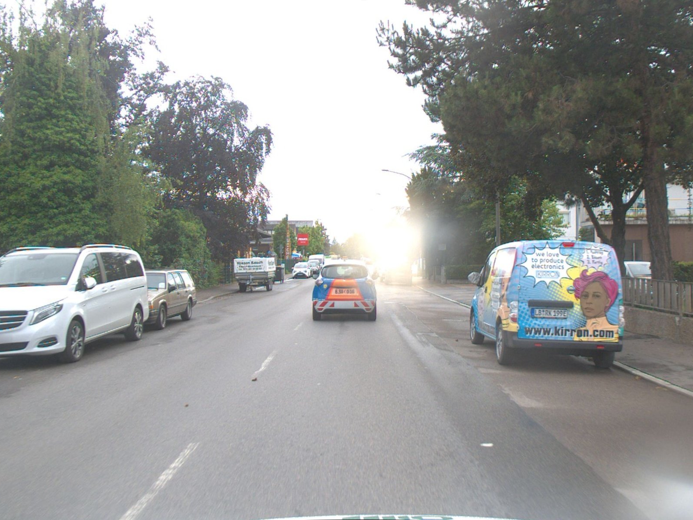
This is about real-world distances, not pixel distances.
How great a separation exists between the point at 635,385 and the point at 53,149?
1844 centimetres

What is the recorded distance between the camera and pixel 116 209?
22.0 meters

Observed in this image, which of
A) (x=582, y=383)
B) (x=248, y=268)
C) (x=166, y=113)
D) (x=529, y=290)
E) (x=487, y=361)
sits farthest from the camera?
(x=166, y=113)

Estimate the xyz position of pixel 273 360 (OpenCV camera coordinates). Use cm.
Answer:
(-112, 146, 1077)

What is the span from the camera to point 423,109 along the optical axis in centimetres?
1917

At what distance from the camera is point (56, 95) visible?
70.9 feet

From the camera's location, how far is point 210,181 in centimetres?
4435

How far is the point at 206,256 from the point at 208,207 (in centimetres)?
634

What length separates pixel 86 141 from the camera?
2199 centimetres

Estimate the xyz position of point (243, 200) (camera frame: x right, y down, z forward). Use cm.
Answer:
(-663, -362, 4501)

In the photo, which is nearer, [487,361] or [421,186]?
[487,361]

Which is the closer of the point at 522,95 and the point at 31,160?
the point at 522,95

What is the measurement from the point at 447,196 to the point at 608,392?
1814 inches

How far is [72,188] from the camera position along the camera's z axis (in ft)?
69.8

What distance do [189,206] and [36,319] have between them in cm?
3312

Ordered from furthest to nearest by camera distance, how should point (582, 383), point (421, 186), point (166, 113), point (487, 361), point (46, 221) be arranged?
point (421, 186) → point (166, 113) → point (46, 221) → point (487, 361) → point (582, 383)

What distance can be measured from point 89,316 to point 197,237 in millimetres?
25380

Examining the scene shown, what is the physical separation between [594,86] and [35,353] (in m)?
10.7

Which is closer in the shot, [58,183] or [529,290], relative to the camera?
[529,290]

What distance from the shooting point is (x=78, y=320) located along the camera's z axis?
11.6 m

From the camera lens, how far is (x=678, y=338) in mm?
12862

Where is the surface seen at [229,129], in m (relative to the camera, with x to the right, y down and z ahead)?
(-7.39, -7.85, 44.44)

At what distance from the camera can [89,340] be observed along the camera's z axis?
40.3ft
